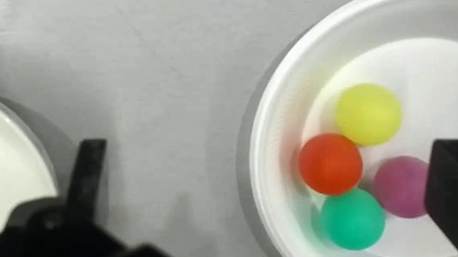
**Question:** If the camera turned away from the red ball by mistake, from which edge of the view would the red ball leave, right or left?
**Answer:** right

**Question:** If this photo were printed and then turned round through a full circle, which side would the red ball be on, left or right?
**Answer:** right

